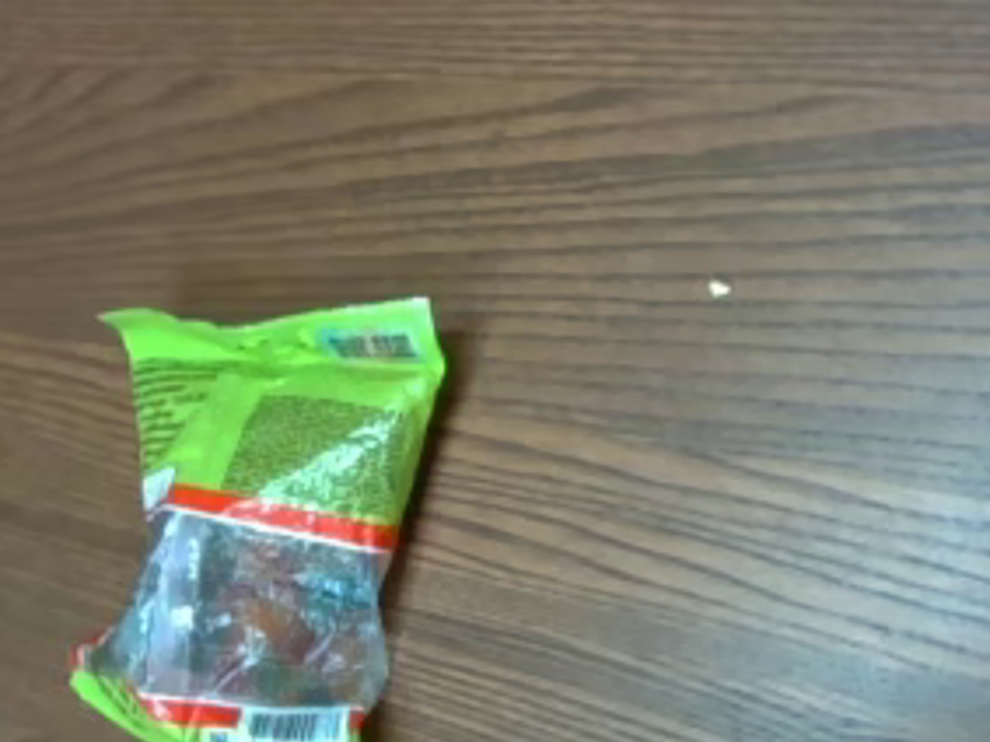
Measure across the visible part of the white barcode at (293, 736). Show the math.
True size: about 3.9 cm
Edge pixels: (243, 736), (348, 736)
Size in pixels = 348 - 243 = 105 px
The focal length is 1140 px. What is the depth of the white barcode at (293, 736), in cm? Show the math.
Depth = focal length * true size / size in pixels = 1140 * 3.9 / 105 = 42.3 cm
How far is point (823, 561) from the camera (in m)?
0.353
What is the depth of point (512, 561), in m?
0.396
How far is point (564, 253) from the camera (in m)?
0.397
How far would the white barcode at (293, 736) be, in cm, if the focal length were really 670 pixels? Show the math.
Depth = focal length * true size / size in pixels = 670 * 3.9 / 105 = 24.9 cm
